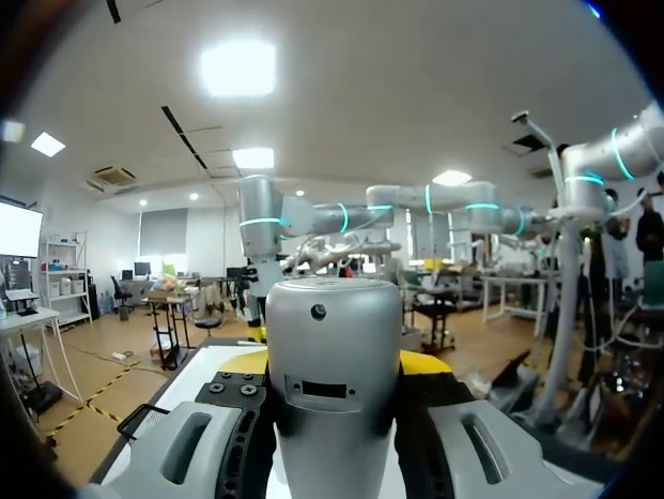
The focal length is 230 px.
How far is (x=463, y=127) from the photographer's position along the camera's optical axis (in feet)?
7.215

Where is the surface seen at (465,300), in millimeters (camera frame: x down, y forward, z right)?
(1016, 3924, 2692)

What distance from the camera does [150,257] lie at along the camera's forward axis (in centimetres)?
409.5

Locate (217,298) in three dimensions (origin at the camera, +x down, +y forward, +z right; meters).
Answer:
(0.802, 3.394, -1.921)

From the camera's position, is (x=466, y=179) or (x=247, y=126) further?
(x=466, y=179)

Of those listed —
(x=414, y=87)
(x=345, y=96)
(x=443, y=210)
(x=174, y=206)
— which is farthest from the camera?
(x=174, y=206)

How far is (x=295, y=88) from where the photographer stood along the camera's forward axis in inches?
67.58

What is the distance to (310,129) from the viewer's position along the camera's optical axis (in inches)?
98.46

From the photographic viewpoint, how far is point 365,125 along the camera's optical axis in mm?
2443

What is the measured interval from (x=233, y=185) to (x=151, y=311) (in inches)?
136.61

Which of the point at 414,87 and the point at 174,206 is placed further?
the point at 174,206

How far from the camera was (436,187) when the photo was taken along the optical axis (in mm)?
737

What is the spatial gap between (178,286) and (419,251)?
4.604 metres

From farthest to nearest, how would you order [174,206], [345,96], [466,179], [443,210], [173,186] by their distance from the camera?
[174,206], [466,179], [173,186], [345,96], [443,210]

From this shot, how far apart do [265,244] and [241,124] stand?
7.930 ft

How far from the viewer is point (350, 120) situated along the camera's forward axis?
233.8cm

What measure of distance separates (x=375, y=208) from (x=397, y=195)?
96 millimetres

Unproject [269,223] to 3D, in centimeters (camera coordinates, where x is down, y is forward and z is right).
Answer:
(-5.9, 49.7, -14.0)

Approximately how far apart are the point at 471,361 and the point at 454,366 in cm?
21.7

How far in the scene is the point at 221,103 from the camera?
1.730 m

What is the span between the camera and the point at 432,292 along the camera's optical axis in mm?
2125

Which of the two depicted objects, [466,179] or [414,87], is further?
[466,179]

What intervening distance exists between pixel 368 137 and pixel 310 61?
150.7 cm
